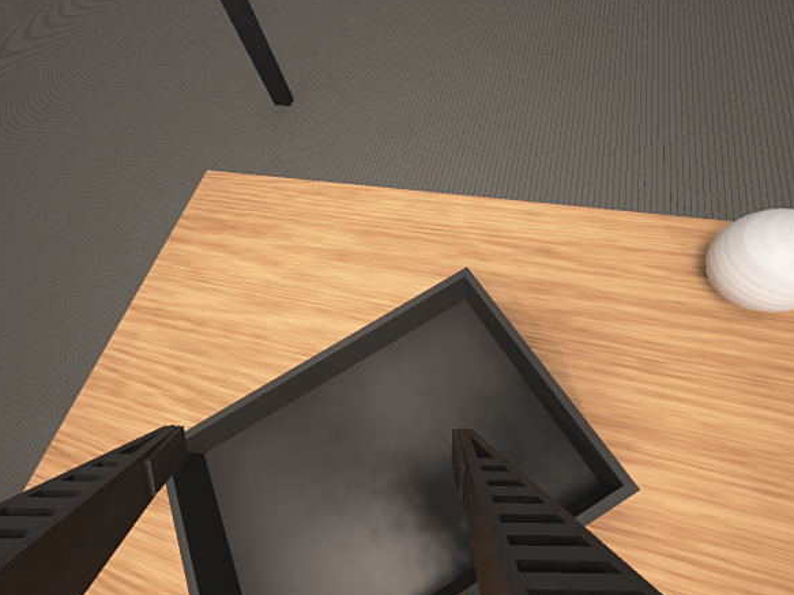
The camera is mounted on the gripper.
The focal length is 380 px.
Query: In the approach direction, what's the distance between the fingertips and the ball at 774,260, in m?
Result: around 0.107 m
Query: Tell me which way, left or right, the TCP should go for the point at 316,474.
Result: left
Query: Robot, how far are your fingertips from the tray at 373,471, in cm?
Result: around 14.5 cm
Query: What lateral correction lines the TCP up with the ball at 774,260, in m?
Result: 0.227 m right
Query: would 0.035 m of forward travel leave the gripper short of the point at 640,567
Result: yes
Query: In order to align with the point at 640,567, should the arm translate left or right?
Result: right
